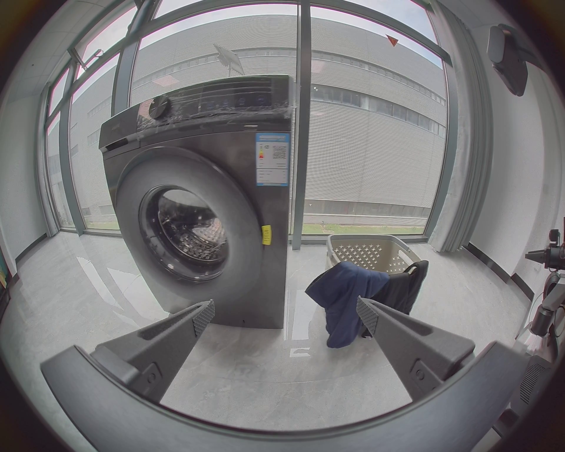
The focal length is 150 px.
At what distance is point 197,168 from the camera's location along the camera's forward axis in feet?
0.888

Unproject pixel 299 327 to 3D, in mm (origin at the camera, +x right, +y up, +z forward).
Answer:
(78, -445, 595)

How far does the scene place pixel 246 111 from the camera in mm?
245

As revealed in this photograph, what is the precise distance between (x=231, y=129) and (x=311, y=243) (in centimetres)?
106.6

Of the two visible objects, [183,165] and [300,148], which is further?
[300,148]

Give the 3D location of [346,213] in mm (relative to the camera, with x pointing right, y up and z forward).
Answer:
(528, 103, 1205)

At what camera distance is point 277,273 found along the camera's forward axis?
427 millimetres

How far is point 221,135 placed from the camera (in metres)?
0.270

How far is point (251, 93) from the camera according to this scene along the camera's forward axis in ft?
0.765

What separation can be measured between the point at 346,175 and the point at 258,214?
965 millimetres

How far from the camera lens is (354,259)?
2.305 ft

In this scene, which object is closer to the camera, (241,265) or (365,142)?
(241,265)

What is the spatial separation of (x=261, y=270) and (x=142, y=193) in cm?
39.5

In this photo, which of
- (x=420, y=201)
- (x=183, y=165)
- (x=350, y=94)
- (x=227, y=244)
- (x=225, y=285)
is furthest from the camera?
(x=420, y=201)

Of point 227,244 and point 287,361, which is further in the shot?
point 287,361

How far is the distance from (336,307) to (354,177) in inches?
37.99

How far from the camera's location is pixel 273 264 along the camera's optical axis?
16.24 inches

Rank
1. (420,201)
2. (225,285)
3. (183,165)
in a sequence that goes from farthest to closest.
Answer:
(420,201)
(225,285)
(183,165)

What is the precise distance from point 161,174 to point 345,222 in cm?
125.7

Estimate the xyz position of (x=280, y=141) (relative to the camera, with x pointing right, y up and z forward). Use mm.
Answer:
(-3, 166, 279)

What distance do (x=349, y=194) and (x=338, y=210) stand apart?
0.526ft

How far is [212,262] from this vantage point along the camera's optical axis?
47.6cm

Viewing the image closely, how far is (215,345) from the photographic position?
492 mm
